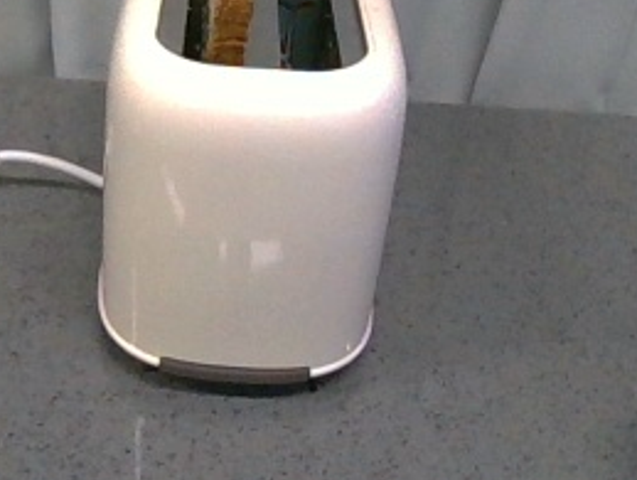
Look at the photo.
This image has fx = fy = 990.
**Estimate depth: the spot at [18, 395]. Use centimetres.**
Approximately 46.2 cm.

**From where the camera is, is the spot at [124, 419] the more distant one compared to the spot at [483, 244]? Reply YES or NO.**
NO.

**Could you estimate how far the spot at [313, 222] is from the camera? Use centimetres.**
Approximately 42.1 cm.

